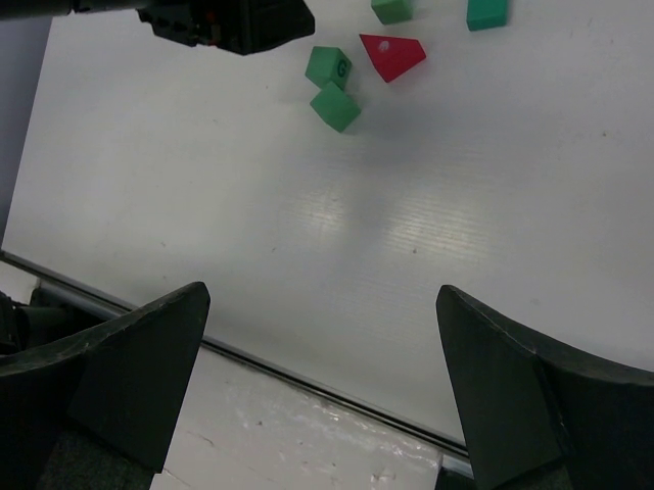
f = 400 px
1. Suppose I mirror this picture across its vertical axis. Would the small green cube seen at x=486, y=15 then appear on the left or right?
left
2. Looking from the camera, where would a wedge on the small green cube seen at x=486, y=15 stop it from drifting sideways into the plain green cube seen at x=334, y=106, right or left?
left
